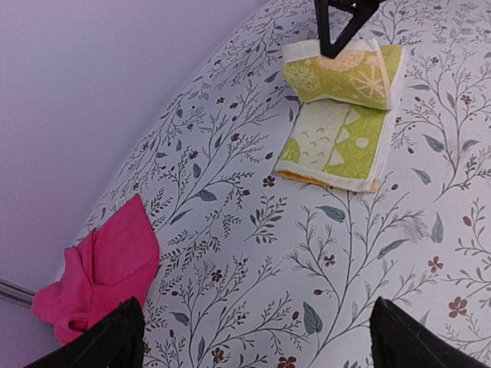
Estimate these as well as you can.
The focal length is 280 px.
<question>If this photo were printed across a two-page spread, which page would the yellow-green terry towel at pixel (336, 148) be on, right or left?</question>
<answer>right</answer>
<question>Right or left: which direction should I push the pink towel at pixel (111, 267) to close its gap with the photo's centre line?</question>
<answer>right</answer>
